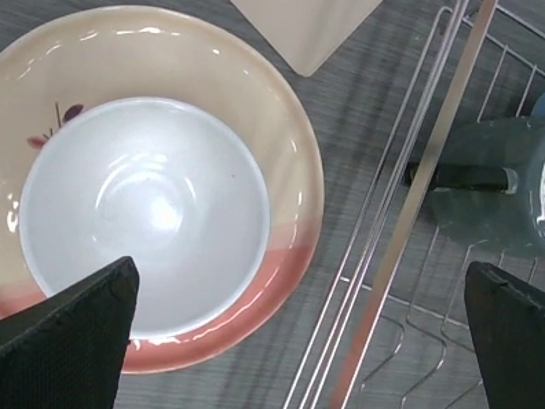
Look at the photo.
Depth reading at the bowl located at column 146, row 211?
31.9 cm

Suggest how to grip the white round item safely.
Pinch its rim gently.

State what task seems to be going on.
The gripper seems to be handling dishes, perhaps moving a bowl between a plate and a wire rack.

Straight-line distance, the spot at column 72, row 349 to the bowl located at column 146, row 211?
21.3 cm

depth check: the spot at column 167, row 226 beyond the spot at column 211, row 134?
yes

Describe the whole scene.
A white bowl sits on a cream and pink plate with a small floral design, on a grey, streaky surface. To the right is a metal wire rack holding a dark greenish object, and the corner of a flat beige item shows at the top. Two black gripper fingers reach in from the lower corners.

